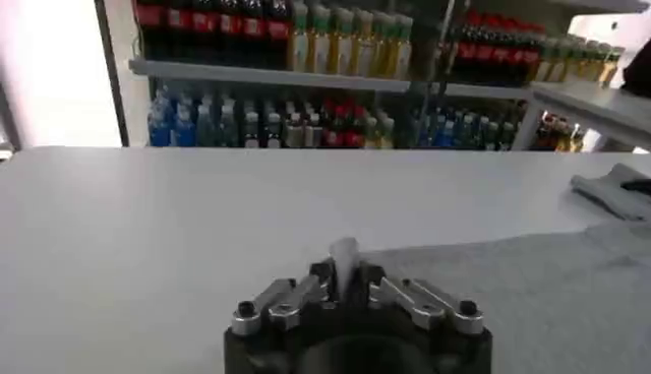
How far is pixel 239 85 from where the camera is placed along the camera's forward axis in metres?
1.116

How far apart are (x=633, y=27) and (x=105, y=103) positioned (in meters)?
2.302

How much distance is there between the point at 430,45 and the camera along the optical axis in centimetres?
108.1

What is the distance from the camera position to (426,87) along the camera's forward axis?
1.121m

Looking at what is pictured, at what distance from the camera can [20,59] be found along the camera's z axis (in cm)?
137.8

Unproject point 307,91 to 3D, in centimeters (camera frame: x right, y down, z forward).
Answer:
(-6.7, -35.3, 118.9)

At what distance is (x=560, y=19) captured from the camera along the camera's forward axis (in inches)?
49.85

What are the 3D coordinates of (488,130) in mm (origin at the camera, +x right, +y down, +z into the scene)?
(623, -234, 1284)

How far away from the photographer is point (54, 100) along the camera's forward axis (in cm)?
148.4

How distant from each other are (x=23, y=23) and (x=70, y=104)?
0.326m

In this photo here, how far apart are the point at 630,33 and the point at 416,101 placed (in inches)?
39.75

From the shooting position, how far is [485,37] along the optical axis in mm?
1116

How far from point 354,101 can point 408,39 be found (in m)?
0.266

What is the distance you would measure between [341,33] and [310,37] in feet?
0.314

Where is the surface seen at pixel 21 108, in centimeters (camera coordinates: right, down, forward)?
(-134.0, -36.7, 146.7)

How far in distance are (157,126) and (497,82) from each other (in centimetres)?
113.8

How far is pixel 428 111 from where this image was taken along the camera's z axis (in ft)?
3.819

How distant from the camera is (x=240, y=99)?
1.094 metres
